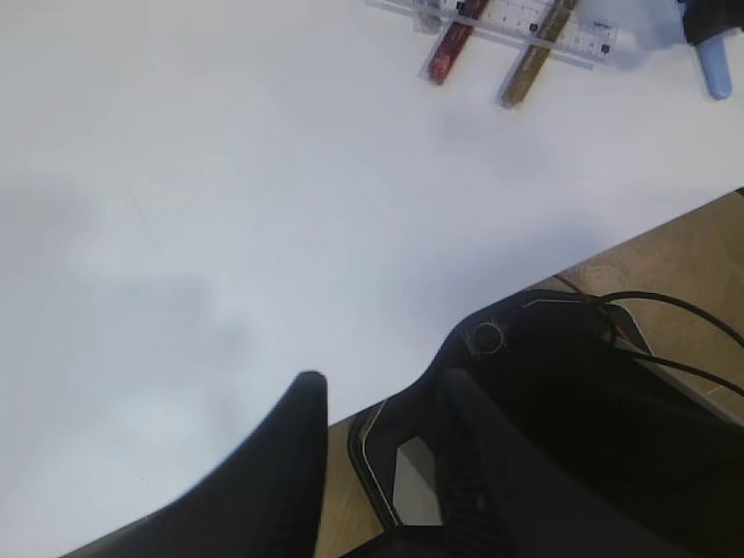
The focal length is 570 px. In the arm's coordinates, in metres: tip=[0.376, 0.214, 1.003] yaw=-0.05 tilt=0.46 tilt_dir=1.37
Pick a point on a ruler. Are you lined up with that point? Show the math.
Ruler: at (587, 37)
Going straight down, the gripper lands at: (348, 344)
Gap right in the picture ≈ 0.156 m
Gap up in the picture ≈ 0.204 m
Picture right, in the arm's axes = (cos(yaw), sin(yaw)) = (cos(-0.05), sin(-0.05)) = (0.999, -0.050)
Picture up, in the arm's axes = (-sin(yaw), cos(yaw)) = (0.050, 0.999)
Move = gap right · picture right + gap up · picture up = 0.156 · (0.999, -0.050) + 0.204 · (0.050, 0.999) = (0.166, 0.196) m
New position = tip + move = (0.376, 0.214) + (0.166, 0.196) = (0.542, 0.410) m
Length of the move = √(0.166² + 0.196²) = 0.257 m
Lined up (within 0.02 m)? 0.257 ≥ 0.02, so no
